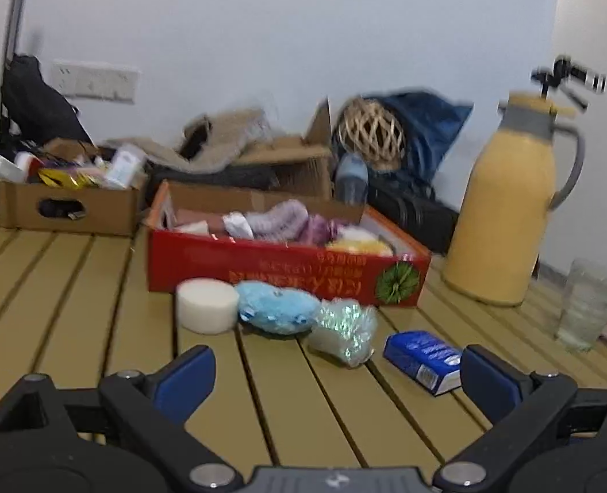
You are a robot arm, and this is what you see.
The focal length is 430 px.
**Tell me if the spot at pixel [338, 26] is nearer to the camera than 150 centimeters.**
Yes

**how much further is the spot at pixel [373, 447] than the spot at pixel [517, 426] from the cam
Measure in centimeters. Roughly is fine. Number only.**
21

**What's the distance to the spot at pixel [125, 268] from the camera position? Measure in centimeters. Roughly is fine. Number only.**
48

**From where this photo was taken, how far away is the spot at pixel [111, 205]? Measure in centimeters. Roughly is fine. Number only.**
54

